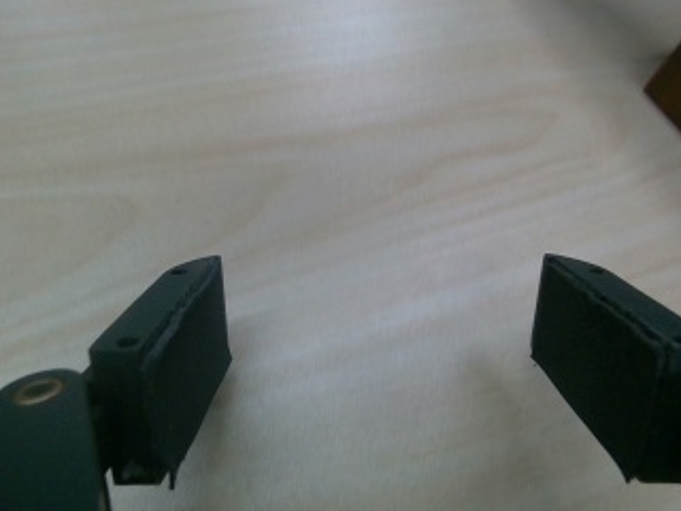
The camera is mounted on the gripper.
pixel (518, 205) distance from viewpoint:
14.3 centimetres
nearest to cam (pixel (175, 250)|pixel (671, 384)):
pixel (671, 384)
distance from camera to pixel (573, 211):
14.4 centimetres
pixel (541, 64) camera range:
17.5 centimetres
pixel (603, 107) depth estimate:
16.7 centimetres
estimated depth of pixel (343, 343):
11.8 centimetres
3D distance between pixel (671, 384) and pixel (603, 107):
13.4 centimetres
